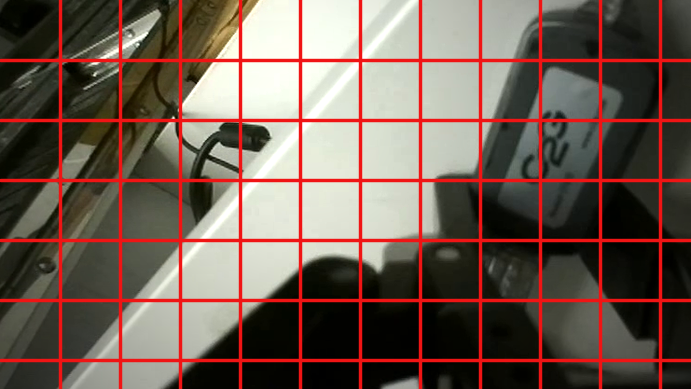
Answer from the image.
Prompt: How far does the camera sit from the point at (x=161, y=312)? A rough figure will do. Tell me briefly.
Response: 21 centimeters, roughly.

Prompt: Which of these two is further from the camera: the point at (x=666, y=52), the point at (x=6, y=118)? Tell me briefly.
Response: The point at (x=6, y=118) is more distant.

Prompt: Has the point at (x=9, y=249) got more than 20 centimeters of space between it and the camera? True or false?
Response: True

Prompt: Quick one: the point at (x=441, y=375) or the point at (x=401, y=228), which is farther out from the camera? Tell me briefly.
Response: The farther one is the point at (x=401, y=228).

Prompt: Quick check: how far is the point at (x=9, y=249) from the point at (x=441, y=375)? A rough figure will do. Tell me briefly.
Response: Close to 39 centimeters.

